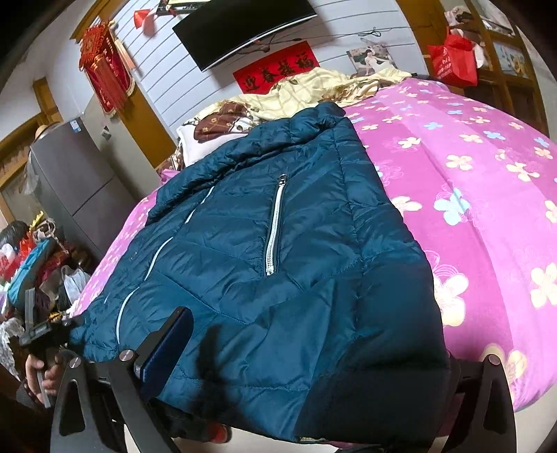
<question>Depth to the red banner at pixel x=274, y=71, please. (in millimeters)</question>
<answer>It's about 942 mm away.</answer>
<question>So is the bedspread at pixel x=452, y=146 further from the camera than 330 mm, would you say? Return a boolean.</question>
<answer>False</answer>
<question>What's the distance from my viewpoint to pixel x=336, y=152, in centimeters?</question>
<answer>Maybe 23.3 cm.</answer>
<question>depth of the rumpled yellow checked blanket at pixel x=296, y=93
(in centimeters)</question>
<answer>88.9 cm or so.</answer>
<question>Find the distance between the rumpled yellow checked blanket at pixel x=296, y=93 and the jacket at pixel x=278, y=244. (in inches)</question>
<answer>My estimate is 41.8 in.</answer>
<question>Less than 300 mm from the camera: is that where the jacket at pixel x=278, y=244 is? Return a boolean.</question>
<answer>True</answer>
